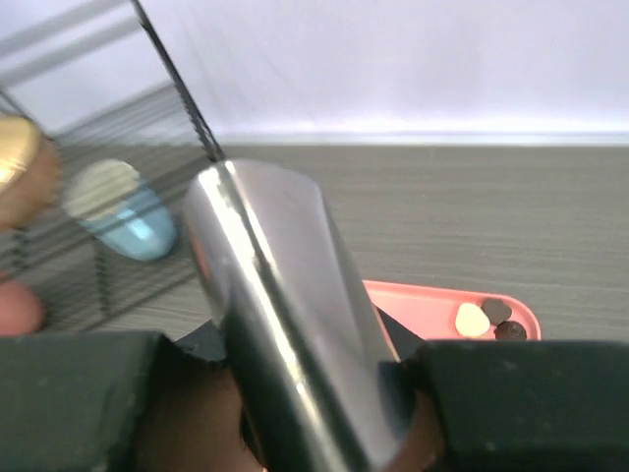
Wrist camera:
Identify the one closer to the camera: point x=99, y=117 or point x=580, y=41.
I'd say point x=580, y=41.
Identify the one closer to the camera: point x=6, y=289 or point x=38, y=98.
I'd say point x=6, y=289.
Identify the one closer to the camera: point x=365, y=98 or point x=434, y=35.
I'd say point x=434, y=35.
